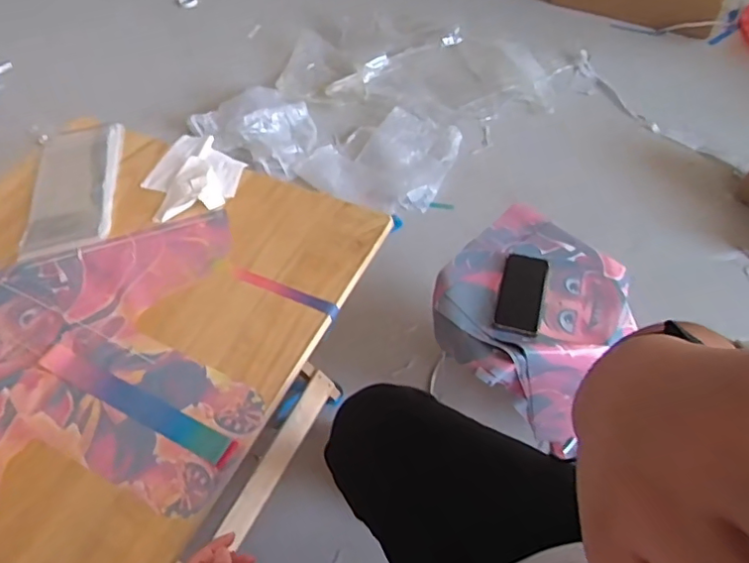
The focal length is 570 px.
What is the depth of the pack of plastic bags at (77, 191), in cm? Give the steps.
Edge pixels: (121, 124), (18, 260)
True size ≈ 32.5 cm
Size in the image = √((121 − 18)² + (260 − 124)²) = 171 px
Distance from the camera = focal length × true size ÷ size in the image = 570 × 32.5 ÷ 171 = 108.3 cm
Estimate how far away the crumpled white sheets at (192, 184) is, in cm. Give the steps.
Edge pixels: (216, 149), (154, 222)
True size ≈ 18.3 cm
Size in the image = √((216 − 154)² + (222 − 149)²) = 96 px
Distance from the camera = focal length × true size ÷ size in the image = 570 × 18.3 ÷ 96 = 108.7 cm
